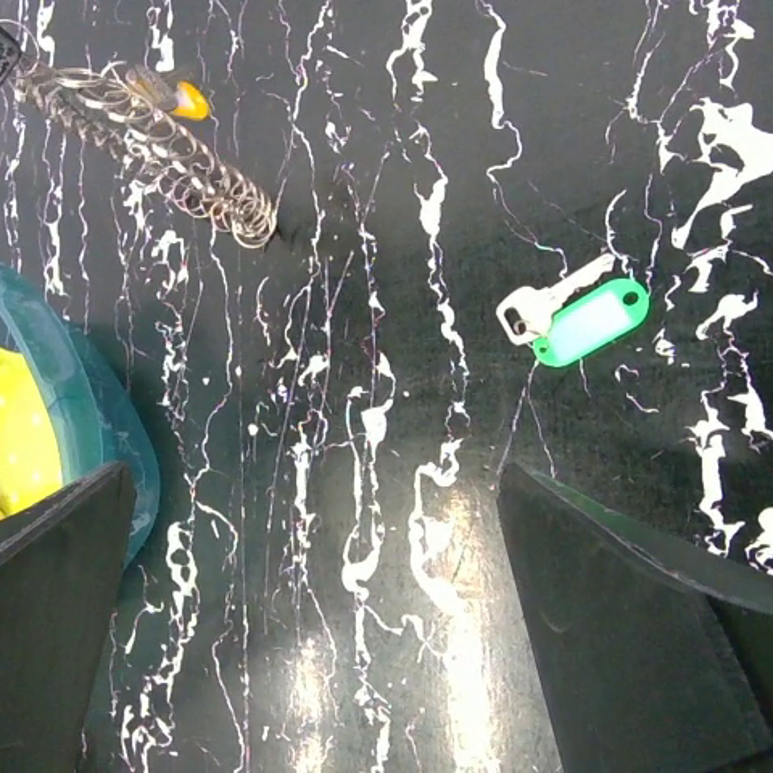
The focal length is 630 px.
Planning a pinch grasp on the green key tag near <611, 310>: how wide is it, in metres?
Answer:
0.022 m
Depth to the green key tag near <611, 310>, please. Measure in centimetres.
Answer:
25.5 cm
